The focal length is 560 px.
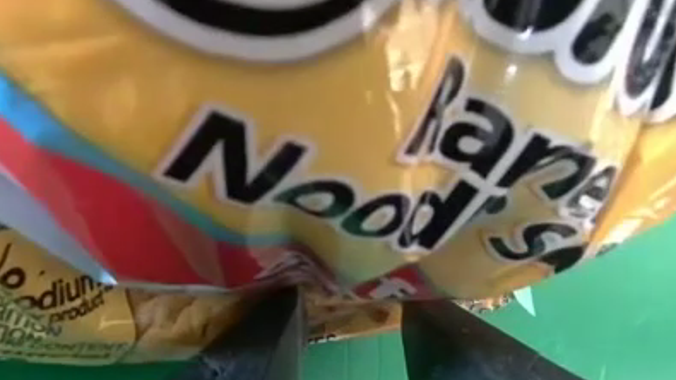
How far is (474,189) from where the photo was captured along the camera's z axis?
0.068 metres

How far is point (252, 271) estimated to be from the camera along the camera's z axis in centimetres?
7.5

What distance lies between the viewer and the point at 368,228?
0.225ft

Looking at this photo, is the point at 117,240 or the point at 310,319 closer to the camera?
the point at 117,240

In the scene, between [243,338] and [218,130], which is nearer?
[218,130]

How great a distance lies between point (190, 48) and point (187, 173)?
1.5 cm

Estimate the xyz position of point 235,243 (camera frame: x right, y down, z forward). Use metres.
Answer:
(-0.013, 0.007, 0.070)

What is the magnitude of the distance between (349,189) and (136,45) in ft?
0.090

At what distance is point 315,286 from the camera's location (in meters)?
0.086

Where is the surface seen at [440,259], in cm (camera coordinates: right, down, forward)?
(1.4, 0.9, 7.6)

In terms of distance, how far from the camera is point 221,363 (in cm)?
7.0

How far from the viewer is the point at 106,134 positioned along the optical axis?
5.5cm

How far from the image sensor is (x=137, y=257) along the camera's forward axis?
0.068 m

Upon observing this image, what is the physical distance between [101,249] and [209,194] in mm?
17

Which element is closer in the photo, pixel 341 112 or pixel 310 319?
pixel 341 112

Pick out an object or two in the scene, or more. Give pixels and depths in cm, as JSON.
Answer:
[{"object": "packet", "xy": [259, 103], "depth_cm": 5.4}]

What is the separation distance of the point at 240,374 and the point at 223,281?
13 mm

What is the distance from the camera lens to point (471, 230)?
73mm
